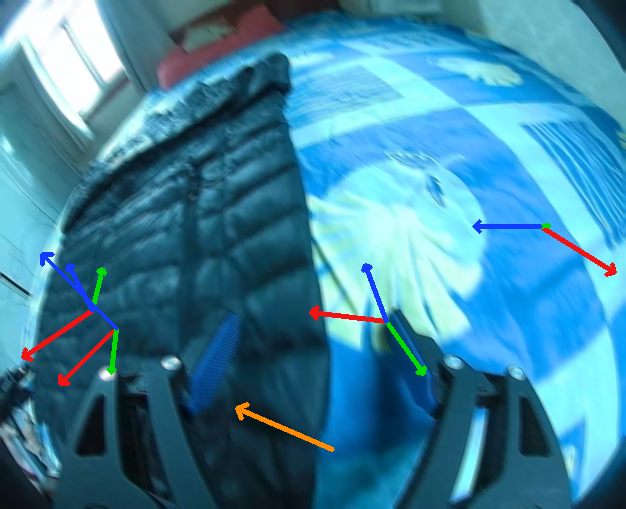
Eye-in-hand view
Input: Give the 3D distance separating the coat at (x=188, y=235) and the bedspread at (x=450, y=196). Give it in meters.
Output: 0.186 m
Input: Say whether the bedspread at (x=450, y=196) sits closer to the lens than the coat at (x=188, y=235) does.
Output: Yes
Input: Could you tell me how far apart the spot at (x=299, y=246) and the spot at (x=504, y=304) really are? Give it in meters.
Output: 0.116 m
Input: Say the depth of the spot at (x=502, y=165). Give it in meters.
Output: 0.131 m
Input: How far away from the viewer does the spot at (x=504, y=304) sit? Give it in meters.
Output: 0.093 m
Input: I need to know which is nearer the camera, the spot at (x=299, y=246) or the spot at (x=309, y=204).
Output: The spot at (x=299, y=246)
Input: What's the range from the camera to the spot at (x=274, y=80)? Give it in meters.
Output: 0.250 m
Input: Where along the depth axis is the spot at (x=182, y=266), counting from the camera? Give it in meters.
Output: 0.151 m
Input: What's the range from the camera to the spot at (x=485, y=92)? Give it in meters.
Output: 0.177 m
